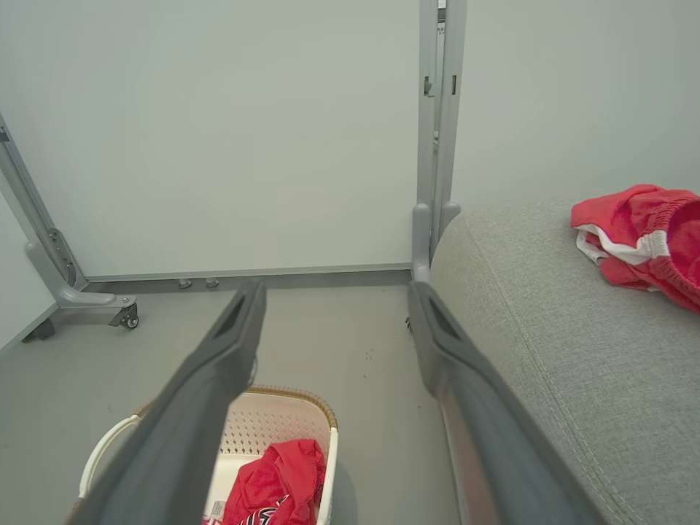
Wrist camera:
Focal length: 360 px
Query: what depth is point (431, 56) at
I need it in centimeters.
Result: 69.4
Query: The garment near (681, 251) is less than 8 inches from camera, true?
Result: Nope.
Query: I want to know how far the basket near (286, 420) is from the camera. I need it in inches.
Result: 20.6
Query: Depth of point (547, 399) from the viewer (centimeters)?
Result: 27.8
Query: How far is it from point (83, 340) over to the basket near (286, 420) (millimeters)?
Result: 684
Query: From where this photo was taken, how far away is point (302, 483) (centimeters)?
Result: 46.2
